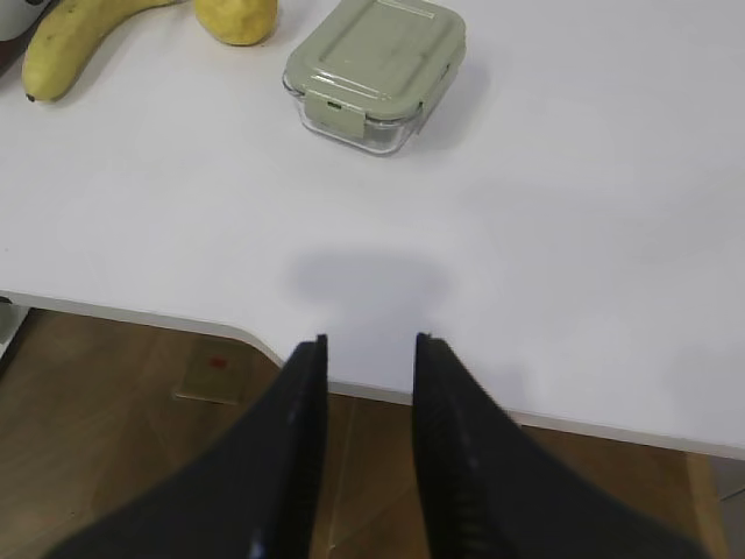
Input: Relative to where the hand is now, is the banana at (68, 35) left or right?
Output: left
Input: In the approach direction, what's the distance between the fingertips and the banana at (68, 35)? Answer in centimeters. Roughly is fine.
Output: 38
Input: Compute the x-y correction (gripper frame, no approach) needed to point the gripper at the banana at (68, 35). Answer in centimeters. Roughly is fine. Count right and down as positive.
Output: [-23, -5]
